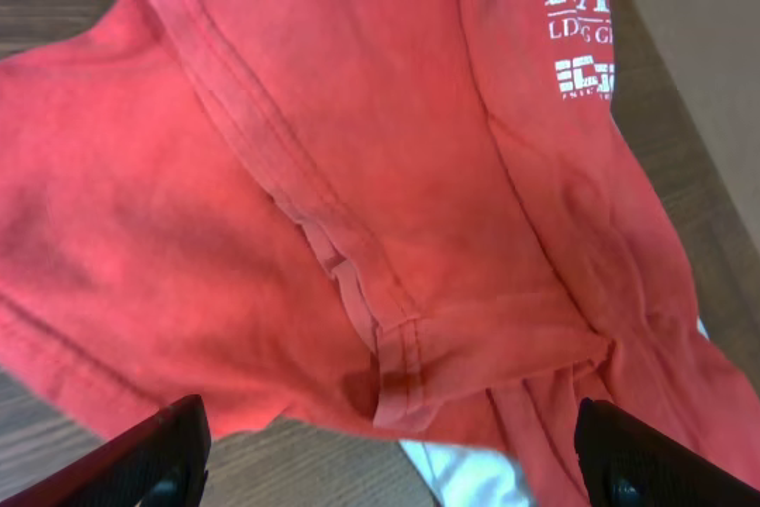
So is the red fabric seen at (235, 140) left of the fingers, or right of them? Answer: From what I can see, left.
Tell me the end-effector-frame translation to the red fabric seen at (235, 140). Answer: Shift 5.8 cm left, 4.1 cm up and 8.7 cm forward.
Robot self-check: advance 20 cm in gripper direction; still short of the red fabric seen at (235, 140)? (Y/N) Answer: N
